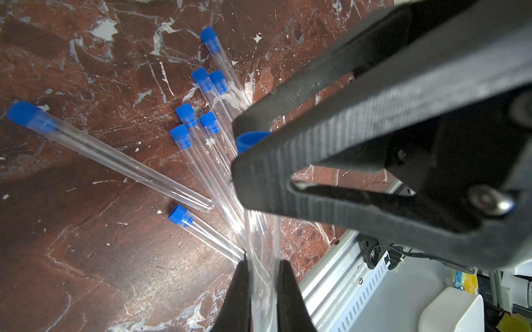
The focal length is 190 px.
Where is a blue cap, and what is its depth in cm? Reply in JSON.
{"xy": [180, 217], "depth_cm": 17.9}
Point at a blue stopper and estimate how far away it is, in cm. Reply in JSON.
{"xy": [207, 119], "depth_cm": 19.4}
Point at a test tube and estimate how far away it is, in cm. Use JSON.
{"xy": [115, 161], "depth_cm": 16.2}
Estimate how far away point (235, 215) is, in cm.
21.8
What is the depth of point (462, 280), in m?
0.562
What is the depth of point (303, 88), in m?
0.072
